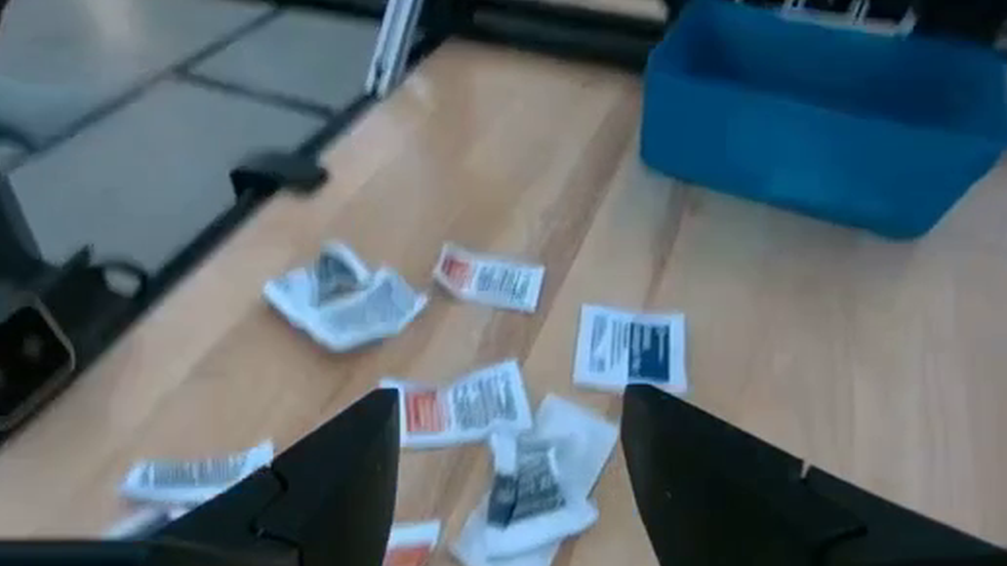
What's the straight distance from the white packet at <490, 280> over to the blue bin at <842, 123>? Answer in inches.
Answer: About 7.8 in
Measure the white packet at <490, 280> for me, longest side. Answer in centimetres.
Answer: About 5.5 cm
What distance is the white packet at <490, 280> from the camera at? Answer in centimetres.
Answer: About 33.2 cm
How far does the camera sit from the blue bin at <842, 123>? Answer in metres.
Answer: About 0.325 m
